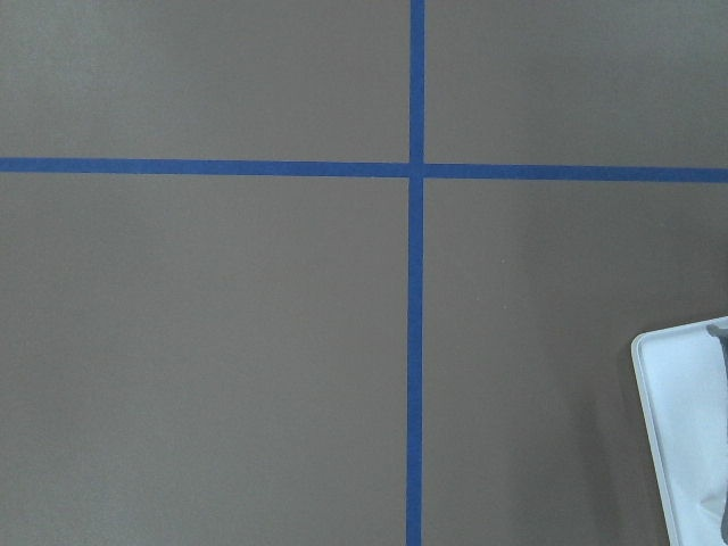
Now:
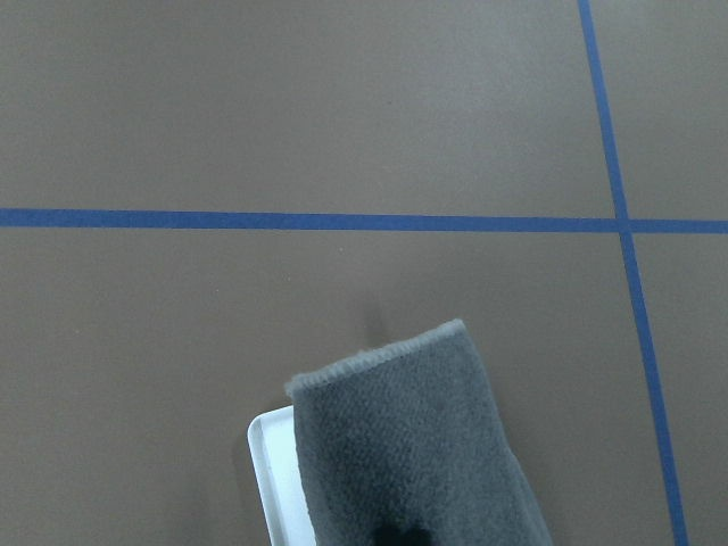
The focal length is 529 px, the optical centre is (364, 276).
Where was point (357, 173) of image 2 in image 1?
[725, 130]
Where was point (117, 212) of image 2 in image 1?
[527, 167]
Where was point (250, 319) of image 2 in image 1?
[632, 258]
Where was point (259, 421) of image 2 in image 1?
[640, 339]
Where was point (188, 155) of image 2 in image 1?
[581, 116]
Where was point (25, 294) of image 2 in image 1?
[465, 232]
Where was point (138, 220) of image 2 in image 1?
[543, 174]
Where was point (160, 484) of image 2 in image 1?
[565, 380]
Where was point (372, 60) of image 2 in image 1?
out of view
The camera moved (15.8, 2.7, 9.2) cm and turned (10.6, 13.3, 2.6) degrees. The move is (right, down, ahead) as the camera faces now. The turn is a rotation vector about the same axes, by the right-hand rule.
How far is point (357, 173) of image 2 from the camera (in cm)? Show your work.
In image 1: (725, 130)
Lens distortion: small
Corrected for the turn = (725, 130) rotated by (-10.6, -13.3, -2.6) degrees = (555, 231)
Shift in x = 555 - 357 = 198 px
Pixels from centre = 555 - 364 = 191 px
Depth = (focal length · move right - pixels from centre · move ahead) / shift = (529 · 15.8 - 191 · 9.2) / 198 = (8358.2 - 1757.2) / 198 = 6601 / 198 = 33.3 cm
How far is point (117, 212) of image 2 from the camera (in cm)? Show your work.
In image 1: (527, 167)
Lens distortion: small
Corrected for the turn = (527, 167) rotated by (-10.6, -13.3, -2.6) degrees = (395, 265)
Shift in x = 395 - 117 = 278 px
Pixels from centre = 395 - 364 = 31 px
Depth = (focal length · move right - pixels from centre · move ahead) / shift = (529 · 15.8 - 31 · 9.2) / 278 = (8358.2 - 285.2) / 278 = 8073 / 278 = 29.0 cm
